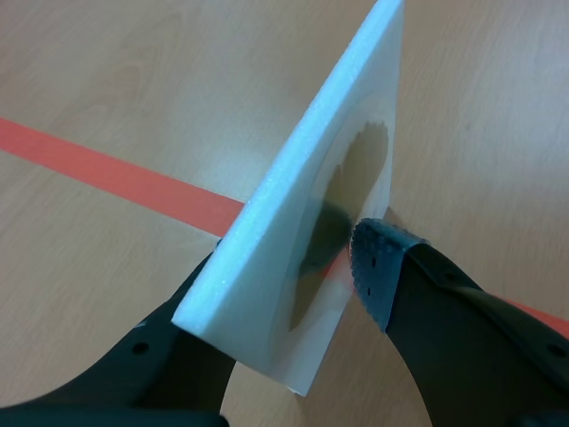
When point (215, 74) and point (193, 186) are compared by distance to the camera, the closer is point (193, 186).
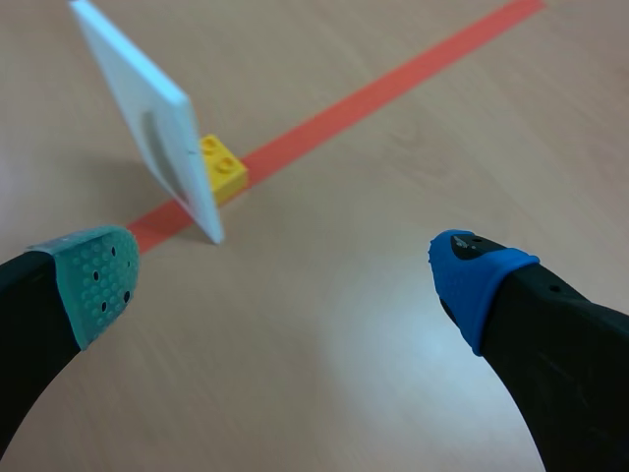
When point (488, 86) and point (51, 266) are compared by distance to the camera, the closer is point (51, 266).
